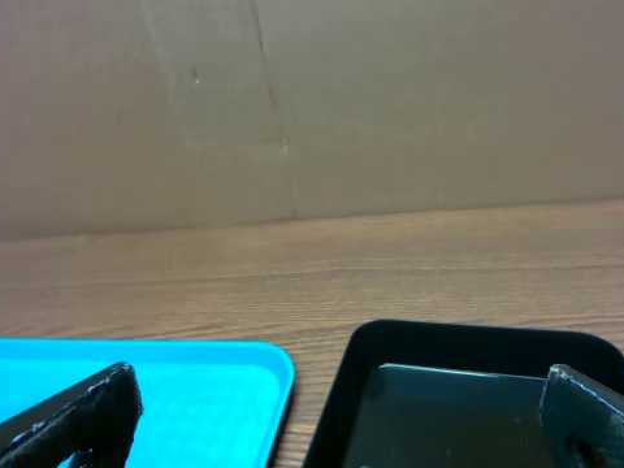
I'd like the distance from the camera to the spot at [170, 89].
About 59.8cm from the camera.
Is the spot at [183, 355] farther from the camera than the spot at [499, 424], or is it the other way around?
The farther one is the spot at [183, 355].
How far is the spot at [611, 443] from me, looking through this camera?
Its depth is about 6.9cm.
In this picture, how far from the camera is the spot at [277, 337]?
Looks like 41.1cm.
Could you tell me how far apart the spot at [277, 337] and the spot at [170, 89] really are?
It's about 39.1cm.
